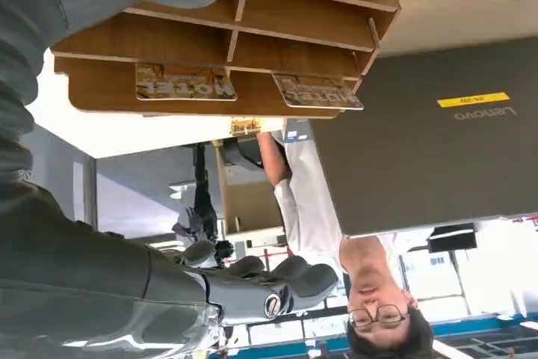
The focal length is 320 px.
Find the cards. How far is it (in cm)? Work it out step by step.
Pixel: (185, 81)
Endpoints: (135, 81), (231, 82)
Size in pixels = √((231 - 135)² + (82 - 81)²) = 96 px
Actual size ≈ 5.6 cm
Depth = focal length · actual size / size in pixels = 320 · 5.6 / 96 = 18.7 cm
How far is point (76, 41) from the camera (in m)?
0.175
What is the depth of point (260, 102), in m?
0.237
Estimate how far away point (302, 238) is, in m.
1.044
